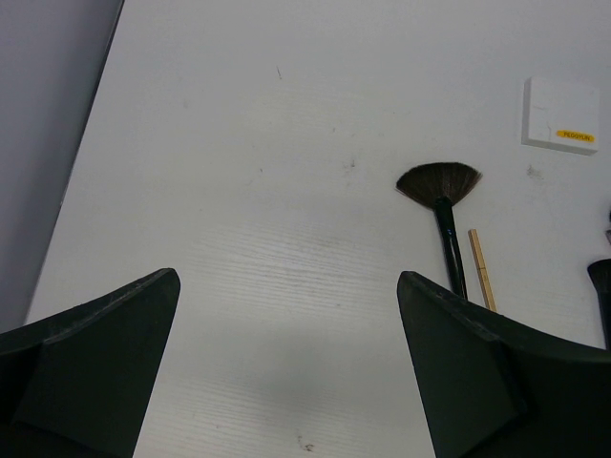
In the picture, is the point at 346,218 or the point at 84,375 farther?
the point at 346,218

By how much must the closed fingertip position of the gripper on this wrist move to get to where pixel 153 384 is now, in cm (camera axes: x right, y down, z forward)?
(-4.6, 3.4, -2.2)

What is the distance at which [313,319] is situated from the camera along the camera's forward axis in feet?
1.167

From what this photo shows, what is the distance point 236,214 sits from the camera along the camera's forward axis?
375 mm

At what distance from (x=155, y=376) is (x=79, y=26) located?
0.432 metres

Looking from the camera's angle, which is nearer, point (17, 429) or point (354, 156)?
point (17, 429)

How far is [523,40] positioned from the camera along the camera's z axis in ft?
1.383

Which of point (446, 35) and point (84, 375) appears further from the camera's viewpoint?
point (446, 35)

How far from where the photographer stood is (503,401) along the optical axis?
72 mm

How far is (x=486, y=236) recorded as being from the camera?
0.374 m

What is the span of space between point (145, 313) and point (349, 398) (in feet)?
0.892

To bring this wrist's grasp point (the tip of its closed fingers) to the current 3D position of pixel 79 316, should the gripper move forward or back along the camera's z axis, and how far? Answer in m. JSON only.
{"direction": "back", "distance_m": 0.056}

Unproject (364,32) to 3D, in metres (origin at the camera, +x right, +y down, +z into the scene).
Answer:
(0.071, -0.229, 0.420)

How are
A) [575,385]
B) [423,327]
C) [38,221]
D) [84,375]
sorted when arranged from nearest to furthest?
[575,385] < [84,375] < [423,327] < [38,221]

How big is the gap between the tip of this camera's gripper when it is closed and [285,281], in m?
0.215

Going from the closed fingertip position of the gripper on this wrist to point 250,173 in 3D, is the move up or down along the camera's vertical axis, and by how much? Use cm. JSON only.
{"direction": "up", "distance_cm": 8.0}

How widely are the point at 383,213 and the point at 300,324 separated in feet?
0.453

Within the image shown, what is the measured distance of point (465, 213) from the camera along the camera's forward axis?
0.379 metres

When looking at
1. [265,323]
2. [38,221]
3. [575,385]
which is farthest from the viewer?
[38,221]

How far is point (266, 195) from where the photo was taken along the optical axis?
37.9cm

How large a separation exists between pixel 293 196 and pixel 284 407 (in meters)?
0.202

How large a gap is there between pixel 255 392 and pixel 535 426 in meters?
0.311

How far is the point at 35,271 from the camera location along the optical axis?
37.2 cm

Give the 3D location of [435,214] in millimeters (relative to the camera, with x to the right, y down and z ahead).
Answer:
(135, -21, 374)

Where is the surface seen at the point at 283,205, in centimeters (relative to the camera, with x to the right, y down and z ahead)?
(-1.9, -3.0, 37.8)

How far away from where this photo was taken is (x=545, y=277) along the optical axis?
367 millimetres

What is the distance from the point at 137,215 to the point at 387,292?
10.19 inches
